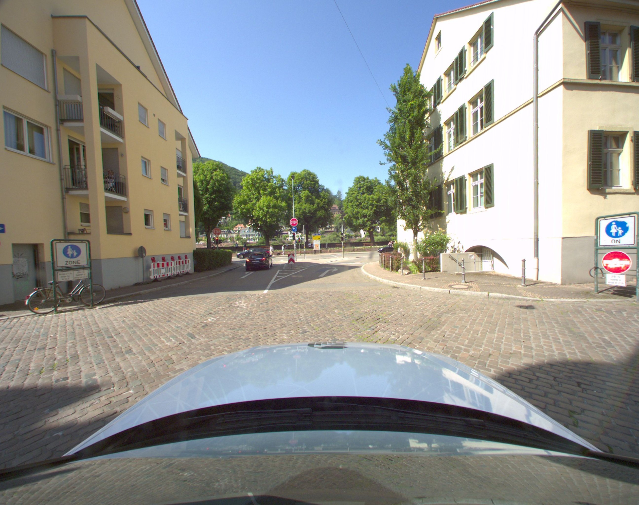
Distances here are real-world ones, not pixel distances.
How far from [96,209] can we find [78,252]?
3463 millimetres

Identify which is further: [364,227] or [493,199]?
[364,227]

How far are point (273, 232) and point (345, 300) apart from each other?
3941 cm

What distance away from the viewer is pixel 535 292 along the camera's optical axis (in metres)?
7.07

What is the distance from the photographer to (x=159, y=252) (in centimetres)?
1391

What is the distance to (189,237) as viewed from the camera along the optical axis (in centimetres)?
1740

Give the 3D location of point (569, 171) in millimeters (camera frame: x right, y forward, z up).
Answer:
(7948, 7729, 2526)

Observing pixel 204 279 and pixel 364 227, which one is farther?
pixel 364 227

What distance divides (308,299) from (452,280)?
5.80 meters

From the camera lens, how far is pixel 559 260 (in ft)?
25.7

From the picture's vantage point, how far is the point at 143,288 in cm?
1054

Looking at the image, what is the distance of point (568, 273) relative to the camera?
25.6ft

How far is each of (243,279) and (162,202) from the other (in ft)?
22.7

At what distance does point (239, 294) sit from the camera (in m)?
8.75

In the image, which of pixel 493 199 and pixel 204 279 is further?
pixel 204 279

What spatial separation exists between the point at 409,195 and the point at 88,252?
46.2 ft

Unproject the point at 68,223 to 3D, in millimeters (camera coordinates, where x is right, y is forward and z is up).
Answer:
(-10605, 9909, 1135)

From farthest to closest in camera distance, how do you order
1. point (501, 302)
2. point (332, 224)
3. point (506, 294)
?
point (332, 224), point (506, 294), point (501, 302)

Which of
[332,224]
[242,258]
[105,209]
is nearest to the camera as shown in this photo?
[105,209]

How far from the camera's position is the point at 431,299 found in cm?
686

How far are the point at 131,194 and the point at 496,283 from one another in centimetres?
1637

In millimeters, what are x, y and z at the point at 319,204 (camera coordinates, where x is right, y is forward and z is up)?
(-896, 44664, 8564)

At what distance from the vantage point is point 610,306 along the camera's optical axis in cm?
558
